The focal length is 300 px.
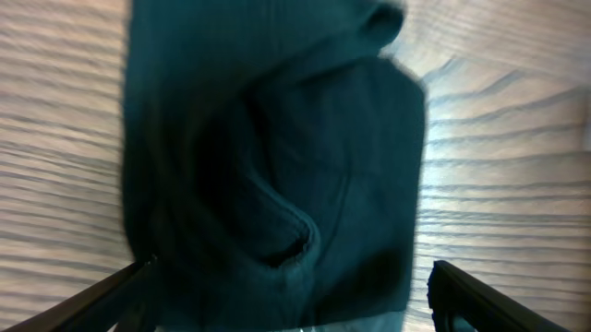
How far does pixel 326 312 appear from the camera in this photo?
132mm

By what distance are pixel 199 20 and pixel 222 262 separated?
0.11m

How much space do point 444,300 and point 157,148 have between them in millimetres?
121

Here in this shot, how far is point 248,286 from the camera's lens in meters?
0.13

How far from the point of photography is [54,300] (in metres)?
0.13

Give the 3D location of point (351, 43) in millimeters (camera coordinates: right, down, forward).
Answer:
(25, -57, 137)

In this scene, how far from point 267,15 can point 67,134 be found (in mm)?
102

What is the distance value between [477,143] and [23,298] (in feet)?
0.70

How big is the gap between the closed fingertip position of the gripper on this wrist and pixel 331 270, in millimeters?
41

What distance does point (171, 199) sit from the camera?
127 millimetres

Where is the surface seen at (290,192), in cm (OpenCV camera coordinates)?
(-0.3, 1.1, 12.8)

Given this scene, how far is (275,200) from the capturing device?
128 millimetres

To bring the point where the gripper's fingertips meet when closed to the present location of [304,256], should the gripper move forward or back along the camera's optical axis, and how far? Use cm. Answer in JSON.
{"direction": "forward", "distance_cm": 3.4}

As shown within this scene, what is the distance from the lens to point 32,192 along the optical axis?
12.8 cm

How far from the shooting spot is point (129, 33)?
0.434 ft

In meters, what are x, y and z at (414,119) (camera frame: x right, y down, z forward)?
(0.054, -0.022, 0.140)

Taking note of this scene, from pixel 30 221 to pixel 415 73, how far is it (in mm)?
184

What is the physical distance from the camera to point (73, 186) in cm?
12.9

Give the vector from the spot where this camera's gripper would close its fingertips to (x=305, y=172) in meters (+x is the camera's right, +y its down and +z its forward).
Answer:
(0.004, -0.031, 0.034)

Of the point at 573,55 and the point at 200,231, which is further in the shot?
the point at 573,55

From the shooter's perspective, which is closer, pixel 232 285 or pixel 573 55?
pixel 232 285

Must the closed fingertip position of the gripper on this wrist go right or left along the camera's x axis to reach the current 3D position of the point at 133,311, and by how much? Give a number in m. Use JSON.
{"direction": "left", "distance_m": 0.043}

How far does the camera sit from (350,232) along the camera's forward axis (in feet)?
0.43

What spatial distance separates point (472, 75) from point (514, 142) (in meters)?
0.04
